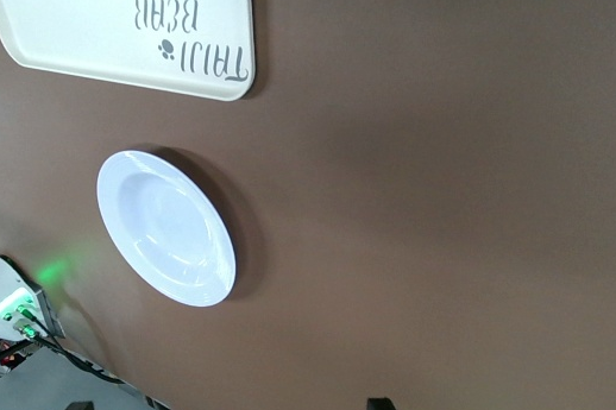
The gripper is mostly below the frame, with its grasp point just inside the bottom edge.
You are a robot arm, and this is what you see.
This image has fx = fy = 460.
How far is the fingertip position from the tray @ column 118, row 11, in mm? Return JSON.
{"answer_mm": 433}
